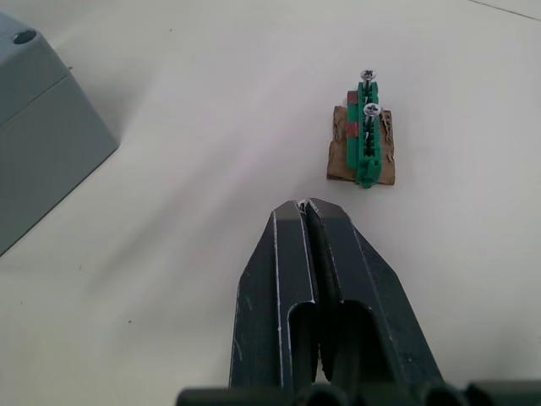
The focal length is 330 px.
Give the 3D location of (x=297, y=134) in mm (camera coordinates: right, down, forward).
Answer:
(12, -30, 153)

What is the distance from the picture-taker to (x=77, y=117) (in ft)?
0.424

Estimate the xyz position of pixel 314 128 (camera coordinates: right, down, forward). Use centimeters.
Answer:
(2.0, -3.4, 15.4)

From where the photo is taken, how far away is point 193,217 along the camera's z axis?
13.2 cm

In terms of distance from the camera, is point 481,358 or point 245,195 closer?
point 481,358

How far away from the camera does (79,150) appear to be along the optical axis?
0.137m

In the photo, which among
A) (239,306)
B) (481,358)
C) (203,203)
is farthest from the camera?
(203,203)

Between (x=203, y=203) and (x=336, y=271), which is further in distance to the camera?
(x=203, y=203)

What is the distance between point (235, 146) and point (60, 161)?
0.236 ft

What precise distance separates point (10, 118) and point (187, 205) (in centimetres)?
6.6

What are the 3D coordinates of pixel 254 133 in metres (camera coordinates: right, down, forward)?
(-0.008, -0.031, 0.154)

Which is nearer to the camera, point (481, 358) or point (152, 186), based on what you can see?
point (481, 358)

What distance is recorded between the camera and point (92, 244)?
12.9 cm

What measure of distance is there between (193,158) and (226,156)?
0.58 inches

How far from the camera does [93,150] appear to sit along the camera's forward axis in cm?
14.3

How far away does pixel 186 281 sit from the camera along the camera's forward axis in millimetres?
119

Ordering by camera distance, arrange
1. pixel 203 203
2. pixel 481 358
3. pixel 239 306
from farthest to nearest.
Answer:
pixel 203 203 > pixel 481 358 > pixel 239 306

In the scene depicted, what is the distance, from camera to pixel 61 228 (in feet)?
0.441

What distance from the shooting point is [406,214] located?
0.423 ft

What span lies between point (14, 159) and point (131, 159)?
0.143 ft

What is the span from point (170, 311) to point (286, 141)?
3.38 inches

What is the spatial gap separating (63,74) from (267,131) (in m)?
0.083

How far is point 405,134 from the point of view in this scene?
0.149m
